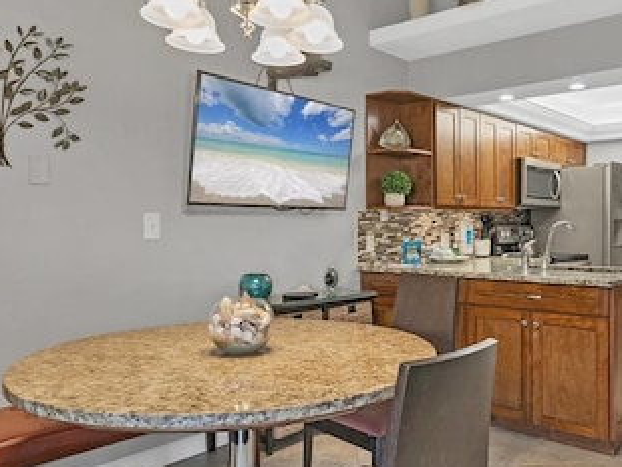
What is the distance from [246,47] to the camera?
3.45 metres

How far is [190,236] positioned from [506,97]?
8.12 ft

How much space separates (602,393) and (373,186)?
211 centimetres

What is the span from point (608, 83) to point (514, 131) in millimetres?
1598

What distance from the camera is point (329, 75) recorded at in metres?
3.89

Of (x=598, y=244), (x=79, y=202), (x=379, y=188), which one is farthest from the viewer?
(x=598, y=244)

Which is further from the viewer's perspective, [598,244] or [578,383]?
[598,244]

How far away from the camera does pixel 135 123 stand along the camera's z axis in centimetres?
302

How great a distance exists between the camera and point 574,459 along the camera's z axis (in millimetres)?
2876

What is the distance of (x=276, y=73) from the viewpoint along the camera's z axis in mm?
3042

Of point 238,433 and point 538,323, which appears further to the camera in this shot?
point 538,323

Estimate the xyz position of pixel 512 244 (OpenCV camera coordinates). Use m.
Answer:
(2.01, 0.11, 5.57)

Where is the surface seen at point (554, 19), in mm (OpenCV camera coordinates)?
(1509, -1326, 3416)

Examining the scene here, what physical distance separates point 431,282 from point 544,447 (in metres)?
1.30

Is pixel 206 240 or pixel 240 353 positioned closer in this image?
pixel 240 353

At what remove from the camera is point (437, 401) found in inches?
47.7

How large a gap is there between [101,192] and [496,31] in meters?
2.58

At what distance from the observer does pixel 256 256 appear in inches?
139

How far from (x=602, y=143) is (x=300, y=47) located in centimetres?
533

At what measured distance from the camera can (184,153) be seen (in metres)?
3.19

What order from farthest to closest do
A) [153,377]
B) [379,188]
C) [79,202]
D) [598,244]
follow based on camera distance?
1. [598,244]
2. [379,188]
3. [79,202]
4. [153,377]

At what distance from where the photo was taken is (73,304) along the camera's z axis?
2840mm

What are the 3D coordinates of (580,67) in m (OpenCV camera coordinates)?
(1.67, -1.03, 3.40)
